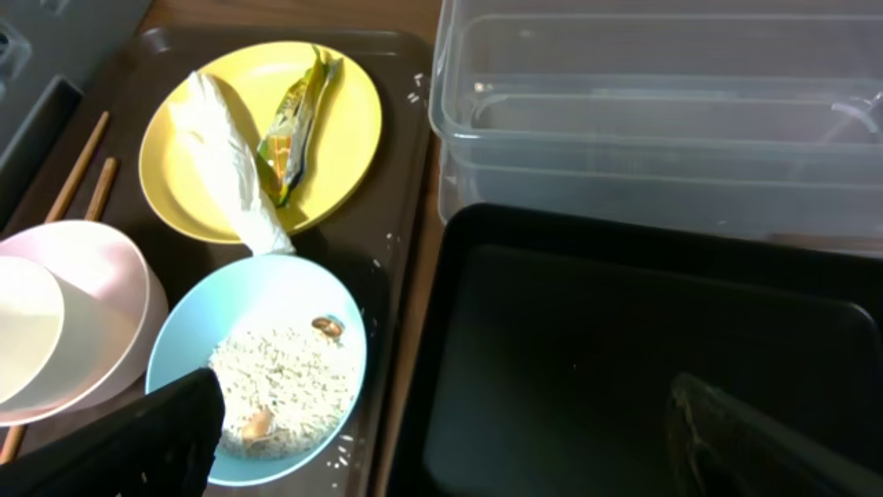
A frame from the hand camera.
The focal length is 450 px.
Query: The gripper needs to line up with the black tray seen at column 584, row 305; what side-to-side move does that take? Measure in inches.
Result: 4 in to the right
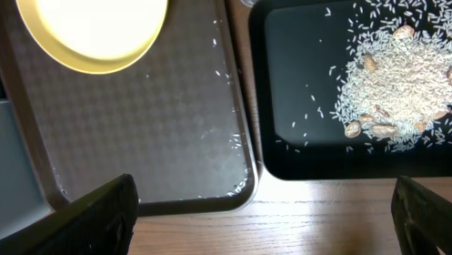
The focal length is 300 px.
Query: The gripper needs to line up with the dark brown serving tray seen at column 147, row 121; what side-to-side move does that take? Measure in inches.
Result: 6 in to the left
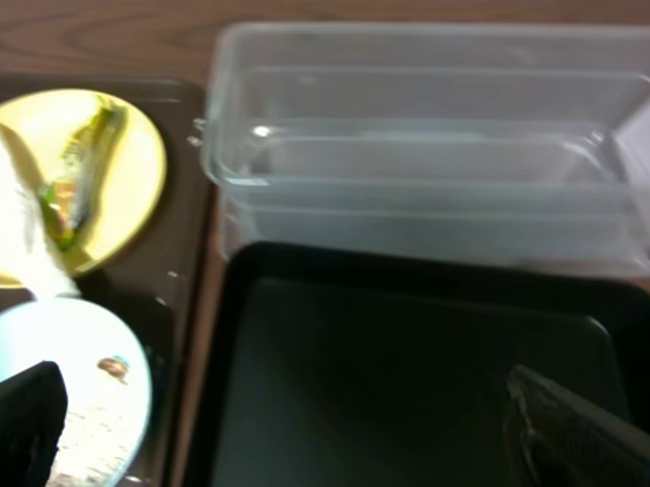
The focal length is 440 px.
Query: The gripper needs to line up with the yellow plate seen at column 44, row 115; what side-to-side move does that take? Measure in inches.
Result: 8 in to the left
